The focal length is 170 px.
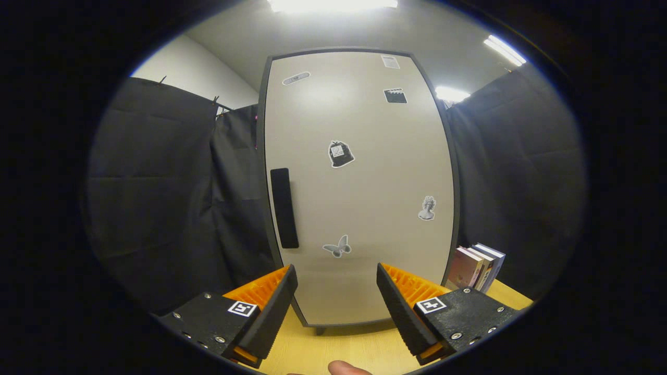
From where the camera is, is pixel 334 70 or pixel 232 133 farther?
pixel 232 133

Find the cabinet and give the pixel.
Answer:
(359,183)

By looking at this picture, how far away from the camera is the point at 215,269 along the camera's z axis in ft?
2.74

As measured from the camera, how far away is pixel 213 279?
2.582ft

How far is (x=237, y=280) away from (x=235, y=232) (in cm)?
40.5

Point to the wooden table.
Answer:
(333, 347)

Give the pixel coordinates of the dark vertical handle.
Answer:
[284,208]

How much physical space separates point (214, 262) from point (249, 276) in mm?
277

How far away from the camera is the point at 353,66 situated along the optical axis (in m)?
0.26

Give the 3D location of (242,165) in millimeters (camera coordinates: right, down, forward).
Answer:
(-652, -226, 1020)

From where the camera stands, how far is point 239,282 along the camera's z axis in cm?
87.5

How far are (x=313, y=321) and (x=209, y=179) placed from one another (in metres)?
1.16

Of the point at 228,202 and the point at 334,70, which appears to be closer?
the point at 334,70

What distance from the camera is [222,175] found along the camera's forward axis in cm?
97.3

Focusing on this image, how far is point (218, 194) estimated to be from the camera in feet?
3.12

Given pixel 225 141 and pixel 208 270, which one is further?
pixel 225 141

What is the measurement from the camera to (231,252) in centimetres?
92.1

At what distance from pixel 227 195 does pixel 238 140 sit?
0.47 metres

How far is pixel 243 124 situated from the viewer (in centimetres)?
106.5

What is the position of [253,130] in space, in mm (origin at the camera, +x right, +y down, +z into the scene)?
(-621, -539, 1068)
